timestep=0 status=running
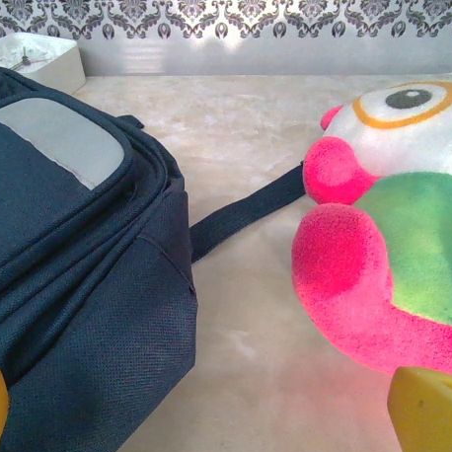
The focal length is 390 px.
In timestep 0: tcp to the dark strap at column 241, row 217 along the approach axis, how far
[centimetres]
17.0 cm
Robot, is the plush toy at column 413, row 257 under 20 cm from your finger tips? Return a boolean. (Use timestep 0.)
true
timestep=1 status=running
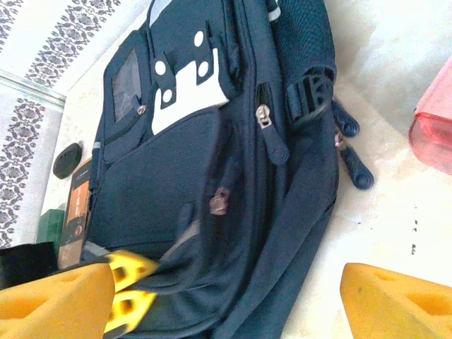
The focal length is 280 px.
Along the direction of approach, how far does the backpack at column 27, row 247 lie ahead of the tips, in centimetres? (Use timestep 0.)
6.8 cm
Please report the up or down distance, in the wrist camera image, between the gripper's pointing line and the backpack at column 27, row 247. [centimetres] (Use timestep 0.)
up by 0.4 cm
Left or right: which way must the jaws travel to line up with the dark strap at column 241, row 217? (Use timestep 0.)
right
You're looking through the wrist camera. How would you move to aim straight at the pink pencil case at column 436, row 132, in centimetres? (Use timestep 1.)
right by 9.9 cm, then up by 3.3 cm
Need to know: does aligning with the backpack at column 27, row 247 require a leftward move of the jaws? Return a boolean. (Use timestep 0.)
true
